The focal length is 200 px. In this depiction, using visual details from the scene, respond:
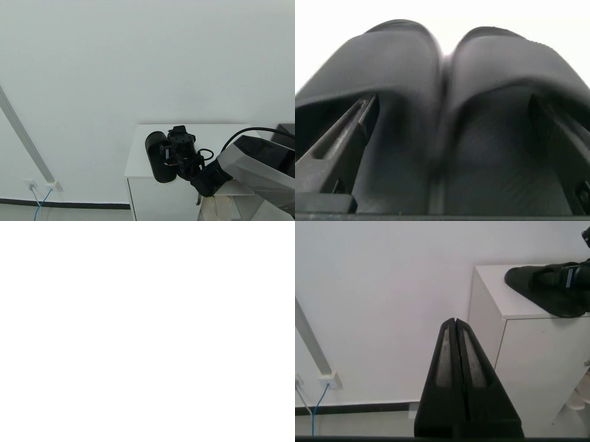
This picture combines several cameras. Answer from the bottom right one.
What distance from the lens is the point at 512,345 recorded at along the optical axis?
44.8 centimetres

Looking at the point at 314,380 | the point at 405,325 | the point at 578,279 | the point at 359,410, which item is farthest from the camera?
the point at 359,410

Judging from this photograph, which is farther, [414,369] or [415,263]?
[414,369]

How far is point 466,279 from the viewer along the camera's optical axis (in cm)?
66.7

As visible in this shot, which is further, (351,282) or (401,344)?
(401,344)

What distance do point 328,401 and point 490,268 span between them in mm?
987

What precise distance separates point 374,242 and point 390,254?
0.175 ft

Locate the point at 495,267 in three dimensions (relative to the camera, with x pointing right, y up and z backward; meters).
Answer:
(0.161, 0.195, -0.619)

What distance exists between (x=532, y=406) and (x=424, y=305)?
0.49 meters

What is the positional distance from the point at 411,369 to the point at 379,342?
199mm

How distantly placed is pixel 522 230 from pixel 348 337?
2.290 feet

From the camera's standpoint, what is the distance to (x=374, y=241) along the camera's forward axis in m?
0.58

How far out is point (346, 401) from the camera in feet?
3.35

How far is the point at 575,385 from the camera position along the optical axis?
1.940ft

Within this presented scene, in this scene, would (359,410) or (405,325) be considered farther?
(359,410)

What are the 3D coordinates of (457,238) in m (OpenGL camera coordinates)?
(0.043, 0.269, -0.591)

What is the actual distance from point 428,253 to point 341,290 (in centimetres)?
31.0

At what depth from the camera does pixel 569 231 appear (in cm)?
60.6

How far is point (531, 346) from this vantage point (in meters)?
0.46

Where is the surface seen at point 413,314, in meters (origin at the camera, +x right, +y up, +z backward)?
(-0.106, 0.061, -0.732)

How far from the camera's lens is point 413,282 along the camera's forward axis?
65.7 centimetres

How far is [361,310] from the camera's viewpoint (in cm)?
70.4

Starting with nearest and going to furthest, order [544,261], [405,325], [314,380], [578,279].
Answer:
[578,279] < [544,261] < [405,325] < [314,380]
